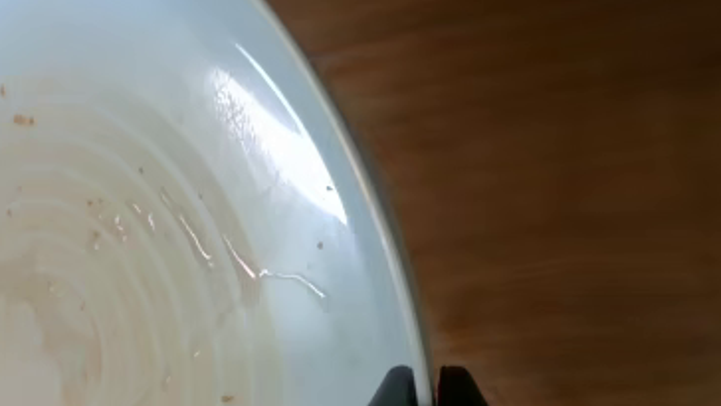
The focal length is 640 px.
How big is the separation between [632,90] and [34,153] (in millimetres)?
220

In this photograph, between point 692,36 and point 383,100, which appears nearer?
point 692,36

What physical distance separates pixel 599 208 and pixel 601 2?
3.47 inches

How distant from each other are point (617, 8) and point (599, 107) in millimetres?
43

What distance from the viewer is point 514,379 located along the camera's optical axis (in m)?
0.284

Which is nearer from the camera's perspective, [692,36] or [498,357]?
[692,36]

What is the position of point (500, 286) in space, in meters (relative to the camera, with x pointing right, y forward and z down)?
(0.063, 0.283, 0.037)

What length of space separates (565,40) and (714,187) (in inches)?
3.44

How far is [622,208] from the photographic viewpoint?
0.264m

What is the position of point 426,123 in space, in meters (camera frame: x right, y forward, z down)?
(0.031, 0.287, -0.036)

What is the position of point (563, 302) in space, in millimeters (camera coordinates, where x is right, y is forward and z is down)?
(89, 275, 43)

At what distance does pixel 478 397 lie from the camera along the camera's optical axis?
0.263 ft

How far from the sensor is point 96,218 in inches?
5.76

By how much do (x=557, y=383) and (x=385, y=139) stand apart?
13.2cm

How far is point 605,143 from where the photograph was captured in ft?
0.867

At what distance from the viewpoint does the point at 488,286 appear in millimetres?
284

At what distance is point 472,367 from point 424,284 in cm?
4.3

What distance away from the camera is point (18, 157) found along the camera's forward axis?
0.149 m

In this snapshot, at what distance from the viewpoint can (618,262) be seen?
10.48 inches

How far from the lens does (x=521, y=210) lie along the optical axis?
0.277m
